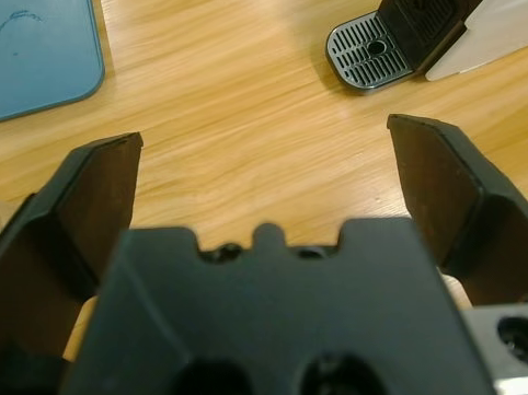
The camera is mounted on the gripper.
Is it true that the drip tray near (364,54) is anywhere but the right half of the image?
no

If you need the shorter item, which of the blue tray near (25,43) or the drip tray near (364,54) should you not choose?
the blue tray

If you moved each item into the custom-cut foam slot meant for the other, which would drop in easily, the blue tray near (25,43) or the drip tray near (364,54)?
the drip tray

